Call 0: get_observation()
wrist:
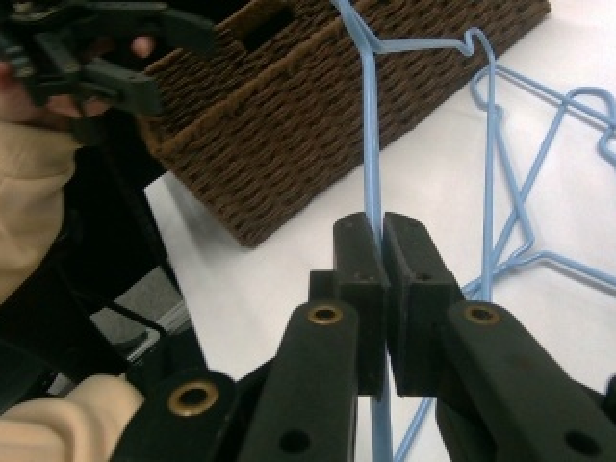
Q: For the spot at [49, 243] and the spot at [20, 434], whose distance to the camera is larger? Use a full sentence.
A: Comparing the spot at [49, 243] with the spot at [20, 434], the object at greater depth is the spot at [49, 243].
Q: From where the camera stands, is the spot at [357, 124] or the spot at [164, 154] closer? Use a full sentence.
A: Between the spot at [164, 154] and the spot at [357, 124], the nearer to the camera turns out to be the spot at [164, 154].
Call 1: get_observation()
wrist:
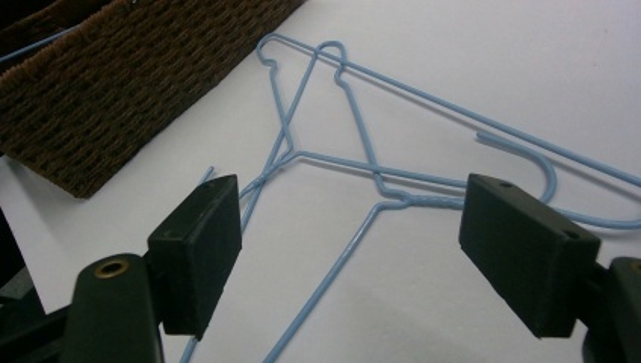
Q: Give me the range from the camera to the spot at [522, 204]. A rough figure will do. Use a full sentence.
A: The estimated depth of the spot at [522, 204] from the camera is 80 millimetres.
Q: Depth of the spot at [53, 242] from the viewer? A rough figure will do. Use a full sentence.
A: The spot at [53, 242] sits 313 millimetres from the camera.
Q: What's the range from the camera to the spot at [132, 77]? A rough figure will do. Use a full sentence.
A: Relative to the camera, the spot at [132, 77] sits at a depth of 326 millimetres.
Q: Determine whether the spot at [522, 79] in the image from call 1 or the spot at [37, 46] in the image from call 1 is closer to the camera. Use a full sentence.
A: Of the spot at [522, 79] in the image from call 1 and the spot at [37, 46] in the image from call 1, the shallower in depth is the spot at [522, 79] in the image from call 1.
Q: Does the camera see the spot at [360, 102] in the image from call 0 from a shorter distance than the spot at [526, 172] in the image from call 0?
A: no
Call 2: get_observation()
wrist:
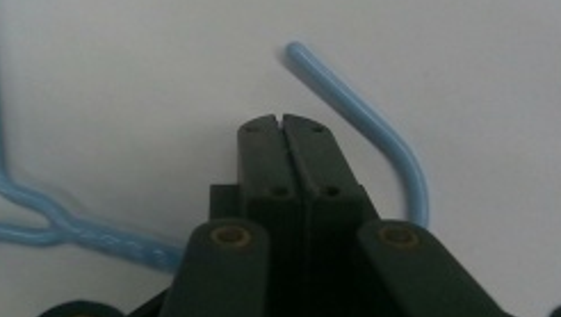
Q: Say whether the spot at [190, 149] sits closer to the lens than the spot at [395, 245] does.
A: no
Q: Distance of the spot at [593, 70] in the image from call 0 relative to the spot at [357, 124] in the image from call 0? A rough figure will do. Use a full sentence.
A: The direct distance between the spot at [357, 124] in the image from call 0 and the spot at [593, 70] in the image from call 0 works out to 193 millimetres.
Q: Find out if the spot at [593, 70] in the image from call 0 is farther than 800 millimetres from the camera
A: no
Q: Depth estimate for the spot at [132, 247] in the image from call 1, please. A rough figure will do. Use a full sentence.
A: The depth of the spot at [132, 247] in the image from call 1 is 274 millimetres.
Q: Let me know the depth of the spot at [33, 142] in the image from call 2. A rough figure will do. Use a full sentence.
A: The range from the camera to the spot at [33, 142] in the image from call 2 is 111 millimetres.
